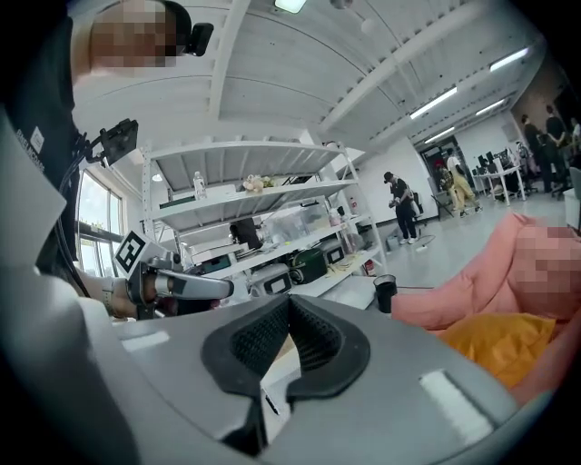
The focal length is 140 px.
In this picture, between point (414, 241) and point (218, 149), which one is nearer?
point (218, 149)

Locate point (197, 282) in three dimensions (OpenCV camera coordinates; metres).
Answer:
(-0.115, 0.068, 0.144)

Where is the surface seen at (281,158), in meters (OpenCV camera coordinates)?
(-0.089, -0.725, 1.345)

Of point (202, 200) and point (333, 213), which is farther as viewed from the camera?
point (333, 213)

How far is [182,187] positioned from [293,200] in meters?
1.16

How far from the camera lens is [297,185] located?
1059 millimetres

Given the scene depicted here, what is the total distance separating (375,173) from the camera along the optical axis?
4135 millimetres

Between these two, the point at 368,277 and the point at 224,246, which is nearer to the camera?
the point at 224,246

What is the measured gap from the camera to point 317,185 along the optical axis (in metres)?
1.15

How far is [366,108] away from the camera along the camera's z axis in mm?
1964

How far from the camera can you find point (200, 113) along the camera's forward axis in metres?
1.22

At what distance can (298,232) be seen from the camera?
1.11m

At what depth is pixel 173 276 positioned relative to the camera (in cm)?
13.6

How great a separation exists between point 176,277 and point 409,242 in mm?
3572

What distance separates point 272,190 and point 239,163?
0.53 metres

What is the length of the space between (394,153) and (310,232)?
15.155 feet

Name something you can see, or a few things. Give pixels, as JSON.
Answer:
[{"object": "cushion", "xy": [499, 350]}]

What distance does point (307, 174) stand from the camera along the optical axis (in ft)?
6.52
